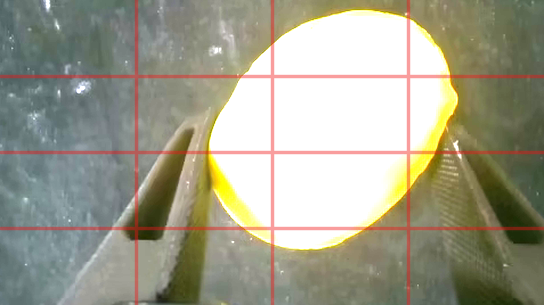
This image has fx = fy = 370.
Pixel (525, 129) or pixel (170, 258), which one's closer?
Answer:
pixel (170, 258)
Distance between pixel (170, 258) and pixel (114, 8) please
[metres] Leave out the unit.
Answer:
0.111
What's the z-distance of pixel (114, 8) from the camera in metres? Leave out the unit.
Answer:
0.147
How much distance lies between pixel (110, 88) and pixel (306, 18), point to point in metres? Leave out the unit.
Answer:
0.087
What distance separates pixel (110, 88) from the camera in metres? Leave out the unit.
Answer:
0.158
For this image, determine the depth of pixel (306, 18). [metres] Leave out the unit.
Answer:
0.132
